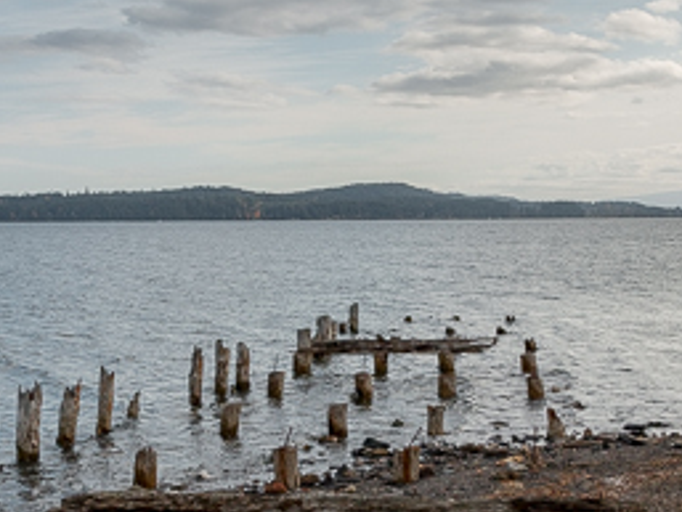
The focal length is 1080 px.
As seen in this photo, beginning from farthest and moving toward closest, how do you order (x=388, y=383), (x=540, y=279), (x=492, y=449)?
1. (x=540, y=279)
2. (x=388, y=383)
3. (x=492, y=449)

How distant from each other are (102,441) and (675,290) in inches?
1907

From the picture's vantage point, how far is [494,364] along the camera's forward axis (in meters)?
36.9

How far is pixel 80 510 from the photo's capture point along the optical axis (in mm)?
13620

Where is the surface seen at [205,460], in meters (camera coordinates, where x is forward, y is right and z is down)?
(22.91, -2.91, 4.41)

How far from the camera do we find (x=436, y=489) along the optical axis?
59.2 feet

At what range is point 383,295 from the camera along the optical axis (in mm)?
68589

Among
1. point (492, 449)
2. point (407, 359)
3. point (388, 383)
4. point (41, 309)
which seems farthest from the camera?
point (41, 309)

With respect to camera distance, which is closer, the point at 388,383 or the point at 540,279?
the point at 388,383

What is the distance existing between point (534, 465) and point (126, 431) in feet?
37.4

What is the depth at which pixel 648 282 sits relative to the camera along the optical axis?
73196 millimetres

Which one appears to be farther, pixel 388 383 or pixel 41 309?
pixel 41 309

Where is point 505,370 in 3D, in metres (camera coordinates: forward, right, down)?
(35.66, 5.47, 3.83)

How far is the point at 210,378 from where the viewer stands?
113 feet

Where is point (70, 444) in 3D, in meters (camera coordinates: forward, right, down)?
(24.10, -6.11, 4.27)

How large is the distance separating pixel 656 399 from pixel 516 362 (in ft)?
26.3

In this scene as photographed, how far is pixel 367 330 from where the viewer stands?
49.6 m

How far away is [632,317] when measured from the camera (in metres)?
50.6

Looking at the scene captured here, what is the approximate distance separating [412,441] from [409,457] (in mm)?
8201

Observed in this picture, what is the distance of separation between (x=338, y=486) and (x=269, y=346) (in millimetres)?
23840

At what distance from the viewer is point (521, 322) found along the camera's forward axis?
4969 centimetres

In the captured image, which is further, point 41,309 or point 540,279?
point 540,279

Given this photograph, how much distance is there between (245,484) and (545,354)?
20604 millimetres
